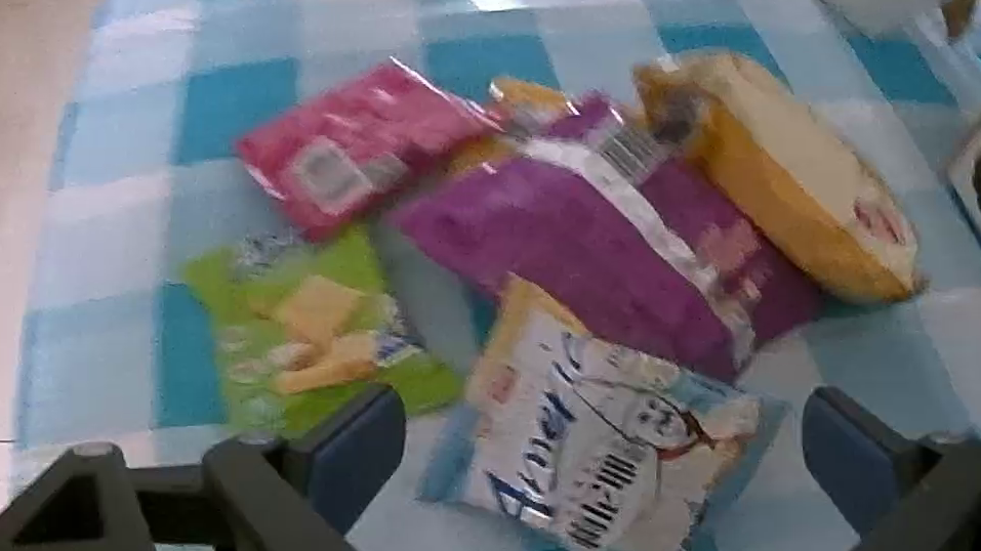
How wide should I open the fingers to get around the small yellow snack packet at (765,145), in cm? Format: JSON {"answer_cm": 4.0}
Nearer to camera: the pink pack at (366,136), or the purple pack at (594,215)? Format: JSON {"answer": "purple pack"}
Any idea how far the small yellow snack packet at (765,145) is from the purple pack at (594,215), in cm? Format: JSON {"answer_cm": 6.0}
